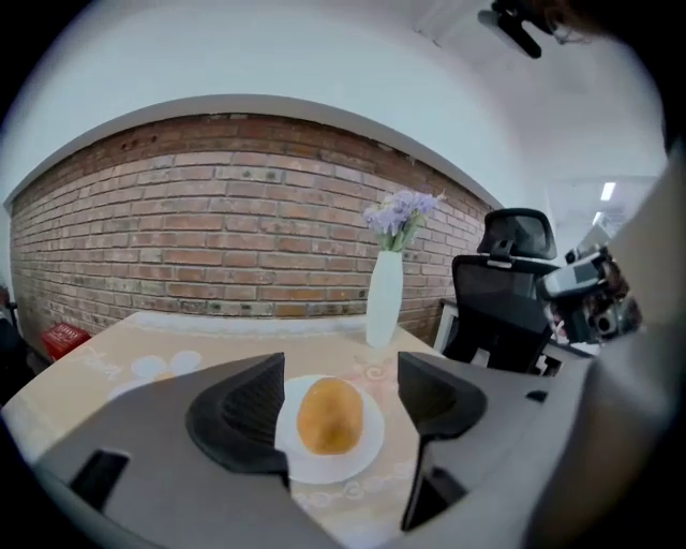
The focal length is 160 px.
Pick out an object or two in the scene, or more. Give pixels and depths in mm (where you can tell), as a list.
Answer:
- small white plate (370, 447)
- golden-brown bread roll (330, 415)
- white vase (384, 298): 324 mm
- black office chair (516, 288)

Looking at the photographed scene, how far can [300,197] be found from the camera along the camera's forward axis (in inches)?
21.00

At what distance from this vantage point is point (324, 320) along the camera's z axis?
1.535 ft

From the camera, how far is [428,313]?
0.85 m

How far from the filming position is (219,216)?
0.45m

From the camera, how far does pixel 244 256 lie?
50.1cm

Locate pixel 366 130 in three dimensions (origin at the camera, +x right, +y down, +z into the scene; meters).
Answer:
(0.086, -0.545, 0.488)

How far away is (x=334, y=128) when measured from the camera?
0.52 m

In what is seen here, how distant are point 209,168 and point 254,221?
26.3 cm

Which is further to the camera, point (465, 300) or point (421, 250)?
point (421, 250)

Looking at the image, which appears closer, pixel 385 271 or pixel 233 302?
pixel 385 271

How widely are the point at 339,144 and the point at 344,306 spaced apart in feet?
2.17

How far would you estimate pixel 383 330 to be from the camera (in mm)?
337

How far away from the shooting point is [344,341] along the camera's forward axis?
1.186 ft

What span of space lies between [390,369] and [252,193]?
25.09 inches

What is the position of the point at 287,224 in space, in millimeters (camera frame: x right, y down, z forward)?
(-193, -175, 535)

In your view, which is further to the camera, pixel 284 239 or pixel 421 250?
pixel 421 250

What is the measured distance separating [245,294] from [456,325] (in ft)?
3.49
